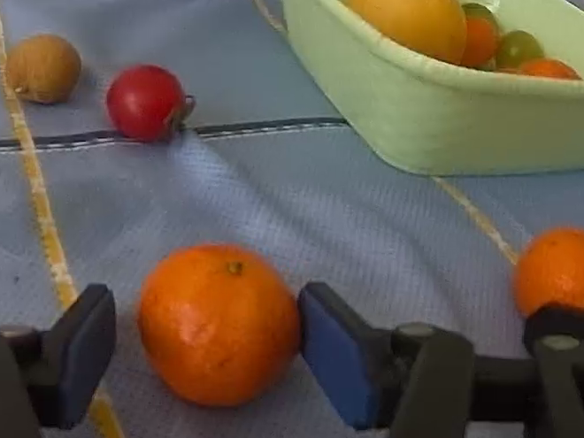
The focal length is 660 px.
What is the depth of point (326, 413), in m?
0.153
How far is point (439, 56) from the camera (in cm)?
28.3
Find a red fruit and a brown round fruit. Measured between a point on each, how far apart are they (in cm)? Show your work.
Red fruit: at (145, 103), depth ≈ 23.0 cm
Brown round fruit: at (43, 67), depth ≈ 24.3 cm
Offset across the image ≈ 4.3 cm
Depth offset = 24.3 − 23.0 = 1.3 cm
Total distance = √(offset across the image² + depth offset²) = √(4.3² + 1.3²) = 4.5 cm
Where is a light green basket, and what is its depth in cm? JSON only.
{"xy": [464, 126], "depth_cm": 22.7}
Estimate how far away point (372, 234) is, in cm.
20.8
